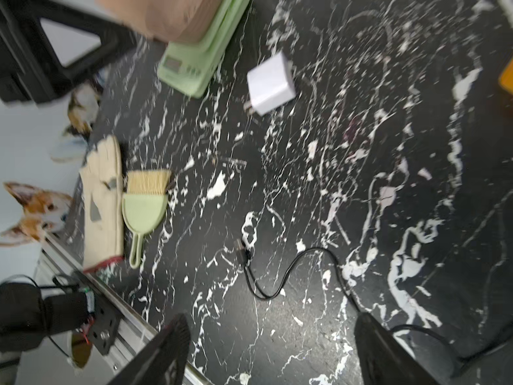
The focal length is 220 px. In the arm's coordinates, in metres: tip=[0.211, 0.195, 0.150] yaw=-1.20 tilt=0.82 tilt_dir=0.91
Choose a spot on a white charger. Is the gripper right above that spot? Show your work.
White charger: pixel (270, 82)
Where the gripper would land: (344, 284)
Gap right in the picture ≈ -0.069 m
Gap up in the picture ≈ 0.217 m
Picture right, in the arm's axes = (cos(yaw), sin(yaw)) = (cos(-1.20), sin(-1.20)) = (0.362, -0.932)
Picture up, in the arm's axes = (-sin(yaw), cos(yaw)) = (0.932, 0.362)
Move = gap right × picture right + gap up × picture up = -0.069 × (0.362, -0.932) + 0.217 × (0.932, 0.362) = (0.177, 0.143) m
Goal = tip + move = (0.211, 0.195) + (0.177, 0.143) = (0.388, 0.338) m
Length of the move = √(0.177² + 0.143²) = 0.228 m
Lined up (within 0.02 m)? 0.228 ≥ 0.02, so no
